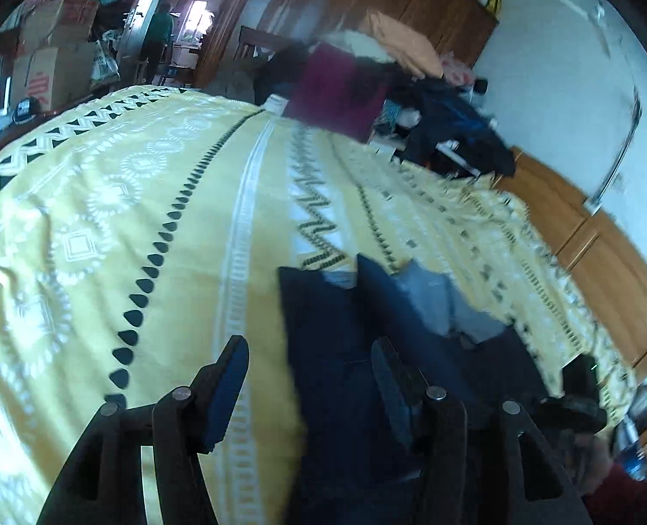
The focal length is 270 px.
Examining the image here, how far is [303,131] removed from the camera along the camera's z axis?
2.952ft

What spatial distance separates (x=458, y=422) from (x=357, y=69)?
1553 millimetres

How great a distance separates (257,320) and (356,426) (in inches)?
4.97

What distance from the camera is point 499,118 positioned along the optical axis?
4.671 feet

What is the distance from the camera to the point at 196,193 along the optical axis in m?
0.322

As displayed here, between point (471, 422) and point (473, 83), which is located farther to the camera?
point (473, 83)

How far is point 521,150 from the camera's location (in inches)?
49.64

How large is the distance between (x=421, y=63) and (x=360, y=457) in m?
1.924

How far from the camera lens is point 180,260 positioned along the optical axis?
0.234 meters

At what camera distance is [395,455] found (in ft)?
0.565

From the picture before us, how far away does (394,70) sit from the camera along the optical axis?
1.260 m

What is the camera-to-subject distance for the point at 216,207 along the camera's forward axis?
1.052 feet

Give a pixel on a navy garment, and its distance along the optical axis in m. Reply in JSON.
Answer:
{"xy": [350, 375], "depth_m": 0.225}

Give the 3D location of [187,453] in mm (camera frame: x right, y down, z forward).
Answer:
(-34, 47, 47)

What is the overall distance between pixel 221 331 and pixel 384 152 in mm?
1350

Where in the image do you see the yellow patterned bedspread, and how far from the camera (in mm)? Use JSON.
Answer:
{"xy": [142, 210], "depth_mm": 251}

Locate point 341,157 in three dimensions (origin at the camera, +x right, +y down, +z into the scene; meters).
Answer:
(0.059, -0.341, 0.815)

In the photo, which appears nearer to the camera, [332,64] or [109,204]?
[109,204]
